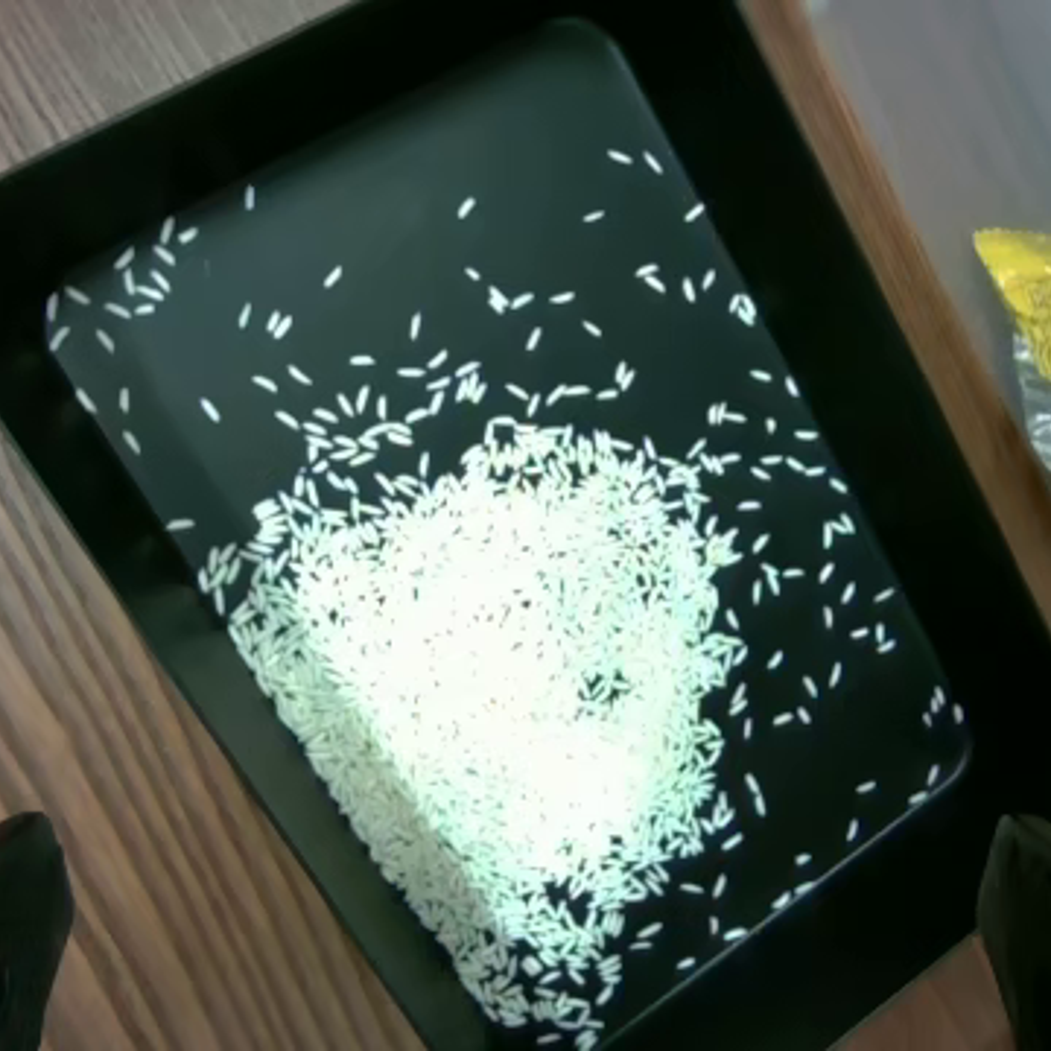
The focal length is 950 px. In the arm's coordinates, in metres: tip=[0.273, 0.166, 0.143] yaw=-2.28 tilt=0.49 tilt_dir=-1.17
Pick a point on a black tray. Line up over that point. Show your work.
Black tray: at (818, 964)
Where the gripper would land: (390, 649)
Offset right in the image ≈ 0.115 m
Offset up in the image ≈ -0.086 m
Image right, in the arm's axes = (cos(yaw), sin(yaw)) = (cos(-2.28), sin(-2.28)) = (-0.651, -0.759)
Image up, in the arm's axes = (-sin(yaw), cos(yaw)) = (0.759, -0.651)
Move = offset right * image right + offset up * image up = 0.115 * (-0.651, -0.759) + (-0.086) * (0.759, -0.651) = (-0.140, -0.031) m
New position = tip + move = (0.273, 0.166) + (-0.140, -0.031) = (0.133, 0.135) m
Length of the move = sqrt((-0.140)^2 + (-0.031)^2) = 0.143 m
Lined up before the move (within 0.02 m)? 0.143 >= 0.02, so no
